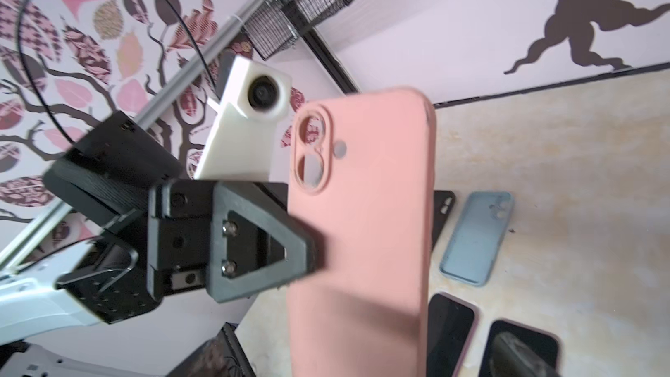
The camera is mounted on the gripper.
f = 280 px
Operator: Where does the blue case at x=475, y=242 sit, left or right, with respect to the gripper?
Robot: right
Operator: How far must I push the gripper forward so the fingertips line up with the pink phone case at x=359, y=304 in inches? Just the number.
Robot: 1.0
Operator: How far past the fingertips, in the pointing direction, is the blue case at x=475, y=242 in inches? Just the number.
Robot: 11.2
